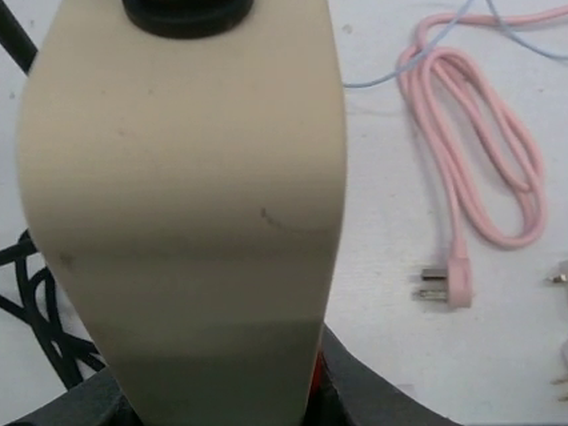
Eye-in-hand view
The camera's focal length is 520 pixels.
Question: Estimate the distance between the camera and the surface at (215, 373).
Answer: 7.4 cm

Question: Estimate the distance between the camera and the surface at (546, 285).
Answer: 40.6 cm

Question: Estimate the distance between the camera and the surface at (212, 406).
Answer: 8.3 cm

